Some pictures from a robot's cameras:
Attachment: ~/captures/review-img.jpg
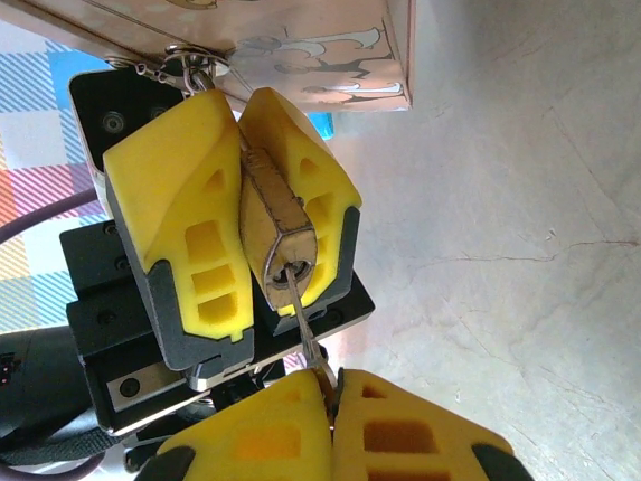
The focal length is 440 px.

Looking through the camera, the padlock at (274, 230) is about 8.7 cm away.
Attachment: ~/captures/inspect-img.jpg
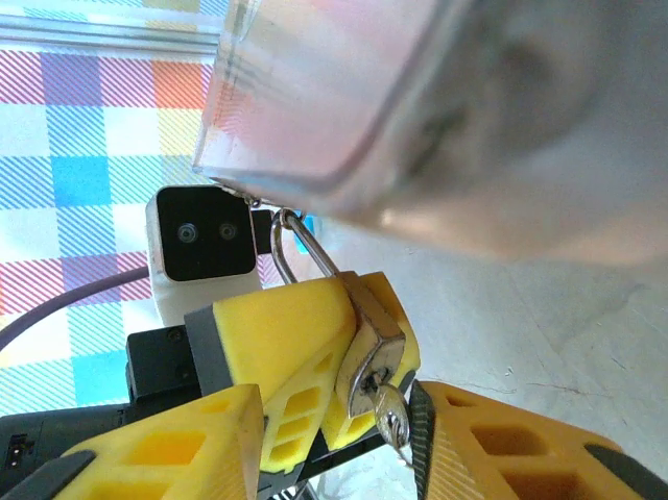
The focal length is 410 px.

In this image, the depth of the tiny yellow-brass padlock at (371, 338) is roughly 9.7 cm.
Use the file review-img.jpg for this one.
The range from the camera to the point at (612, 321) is 15.3 cm.
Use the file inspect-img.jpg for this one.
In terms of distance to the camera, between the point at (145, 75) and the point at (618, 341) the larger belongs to the point at (145, 75).
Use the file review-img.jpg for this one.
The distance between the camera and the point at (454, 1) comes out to 21.2 cm.
